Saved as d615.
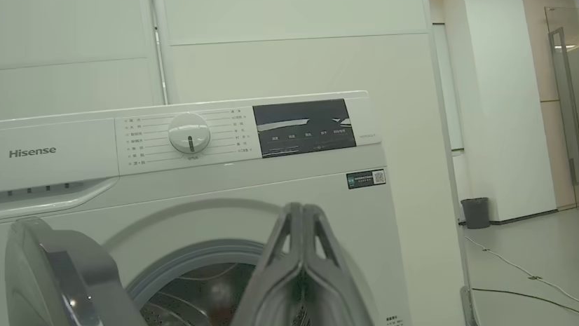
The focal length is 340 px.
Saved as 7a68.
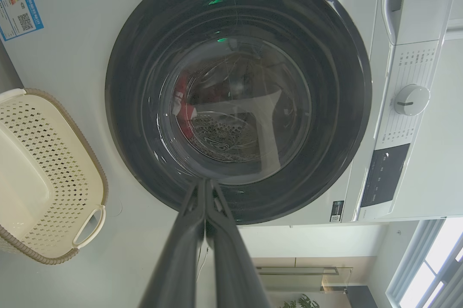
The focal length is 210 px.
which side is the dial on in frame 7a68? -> Right.
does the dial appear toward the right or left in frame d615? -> Left.
